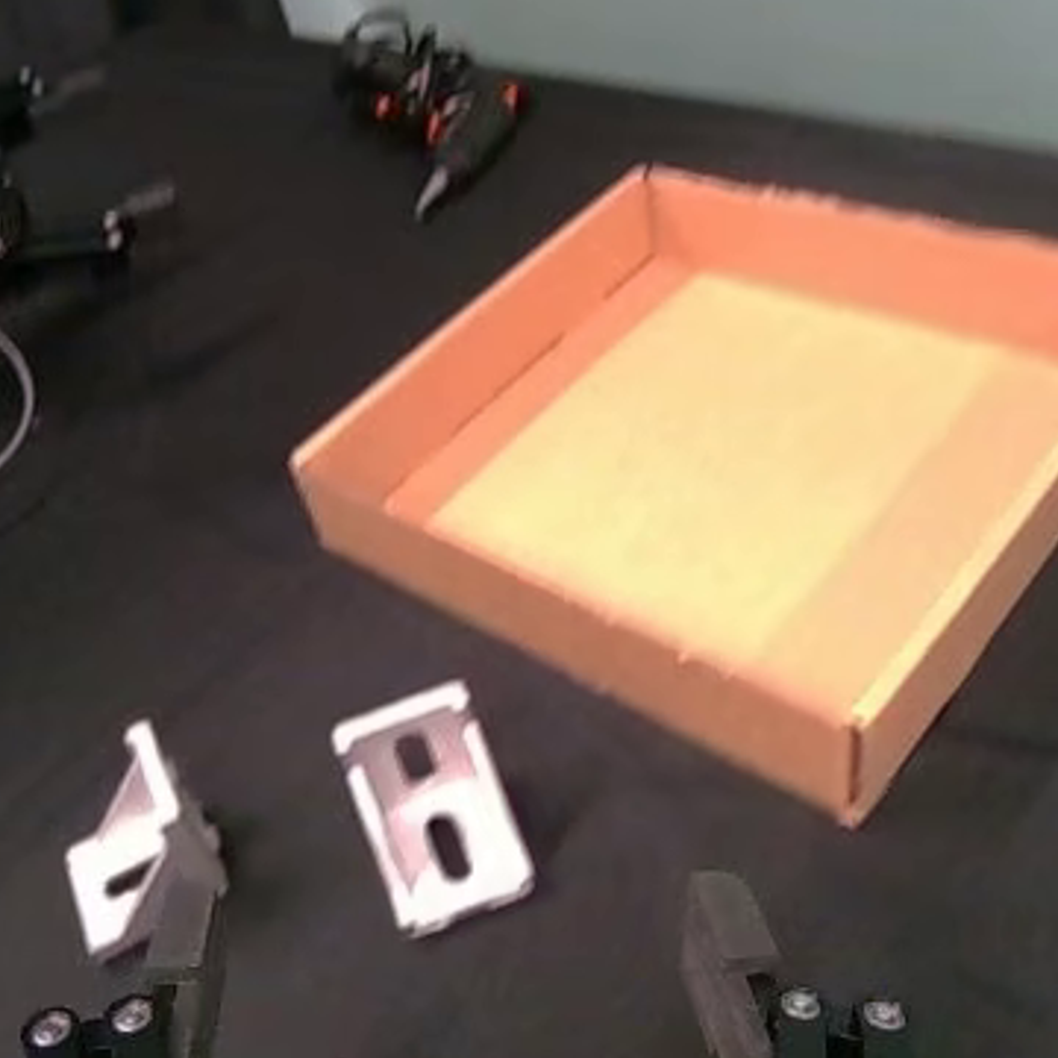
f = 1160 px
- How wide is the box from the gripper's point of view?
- Roughly 8.0 in
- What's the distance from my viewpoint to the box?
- Roughly 15.3 in
